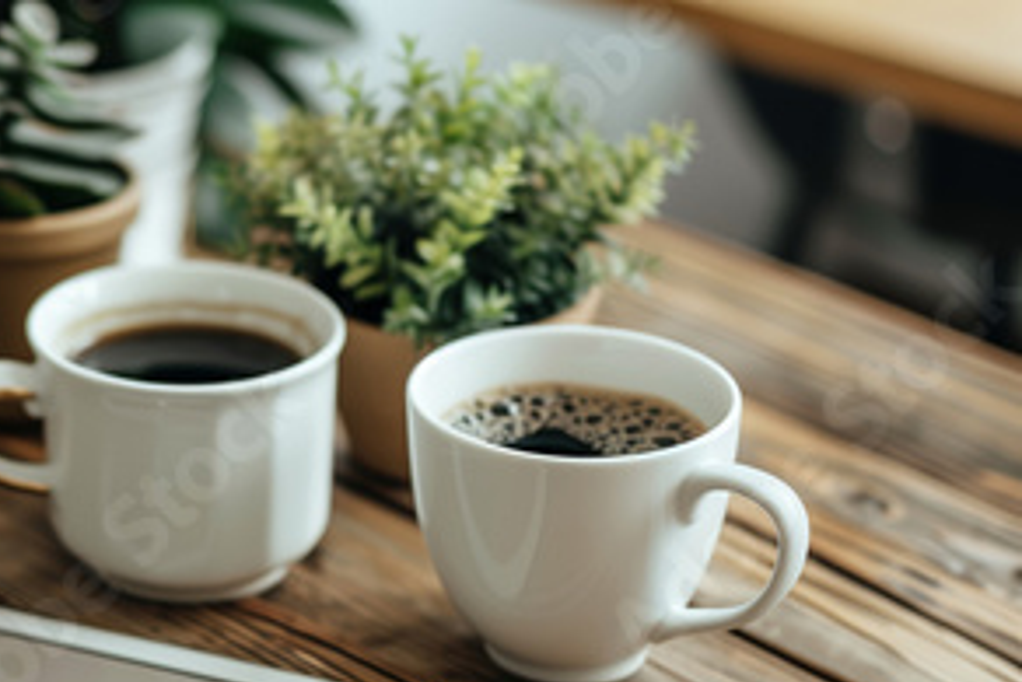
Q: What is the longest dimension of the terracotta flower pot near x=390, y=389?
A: 0.090 metres
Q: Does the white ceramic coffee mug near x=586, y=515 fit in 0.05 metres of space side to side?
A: no
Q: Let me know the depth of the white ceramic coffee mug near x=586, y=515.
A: 0.702 metres
